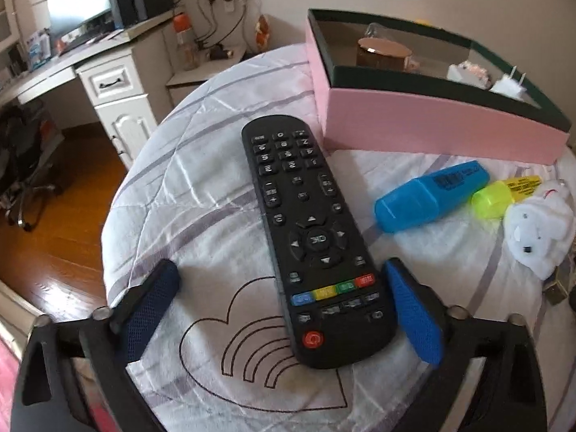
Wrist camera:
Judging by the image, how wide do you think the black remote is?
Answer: 4.0 centimetres
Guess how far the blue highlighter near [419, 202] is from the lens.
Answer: 11.1 centimetres
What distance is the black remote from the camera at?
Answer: 8.7 centimetres
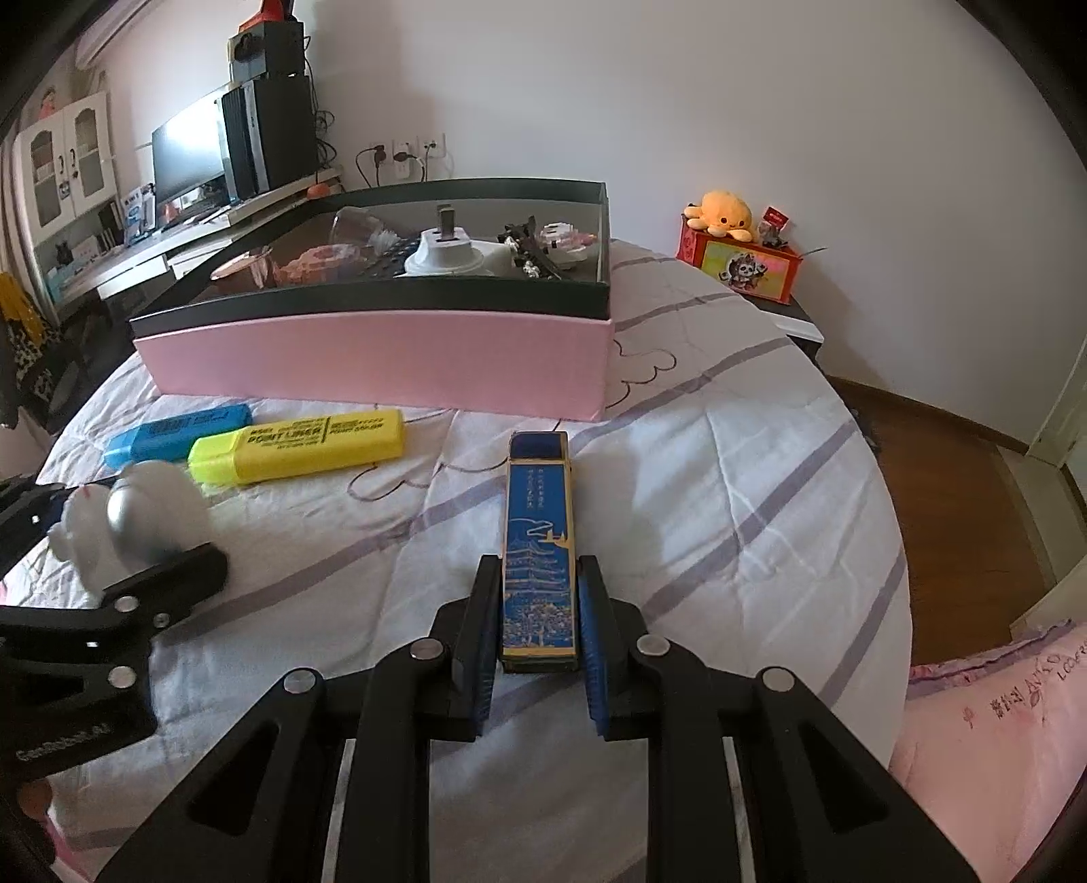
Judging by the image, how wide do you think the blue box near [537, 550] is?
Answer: 1.9 centimetres
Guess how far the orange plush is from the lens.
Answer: 84.9 centimetres
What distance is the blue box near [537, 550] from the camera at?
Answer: 11.2 centimetres
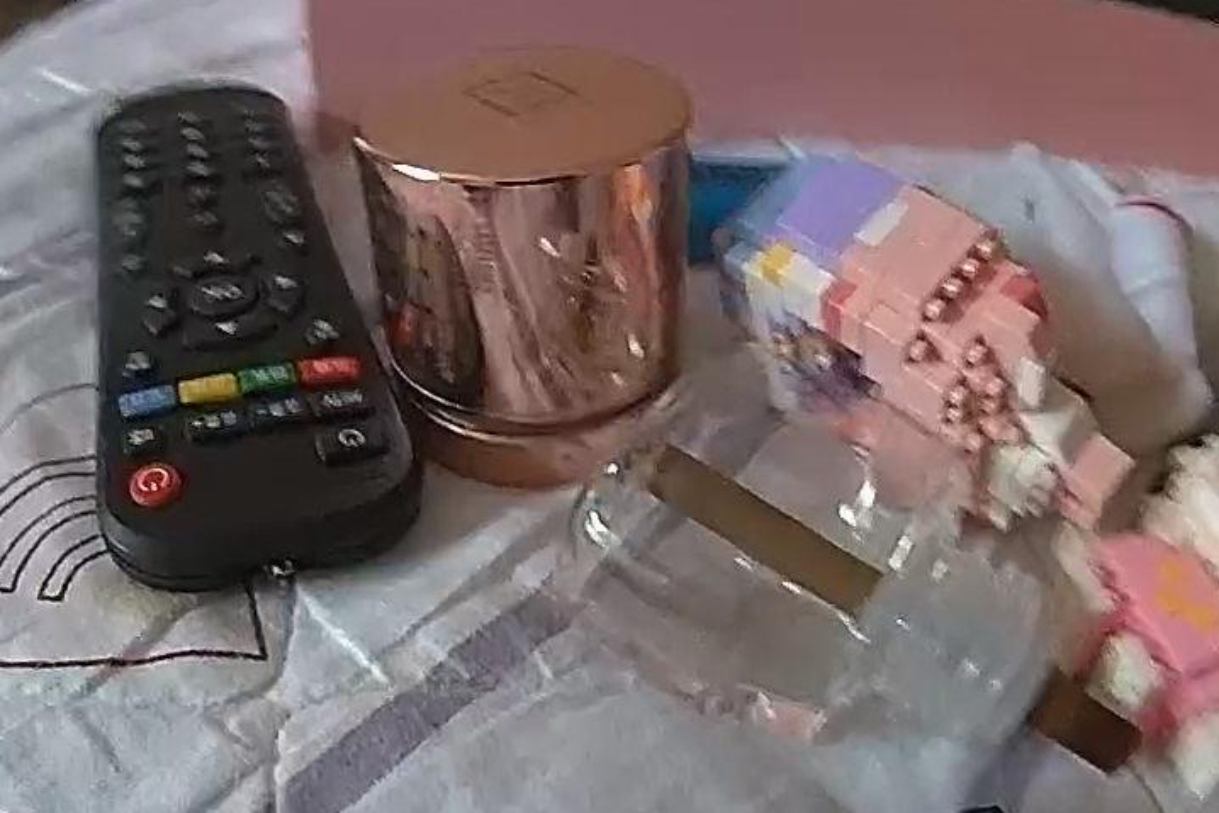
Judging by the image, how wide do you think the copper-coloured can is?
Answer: 4.2 centimetres
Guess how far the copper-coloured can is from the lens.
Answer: 12.2 centimetres
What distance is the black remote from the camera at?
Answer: 14.0 centimetres
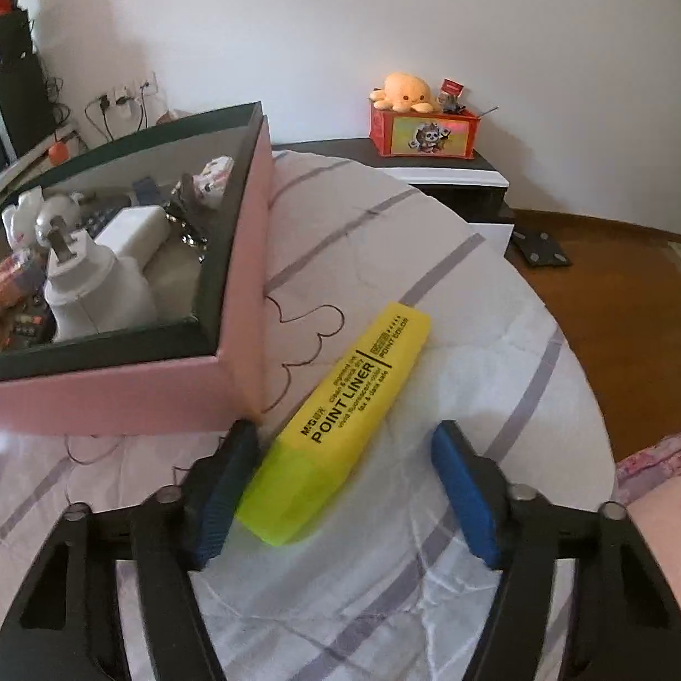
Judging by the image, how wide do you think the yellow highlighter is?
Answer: 2.5 centimetres
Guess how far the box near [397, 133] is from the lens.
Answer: 88.1 centimetres
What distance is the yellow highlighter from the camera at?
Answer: 10.0 centimetres
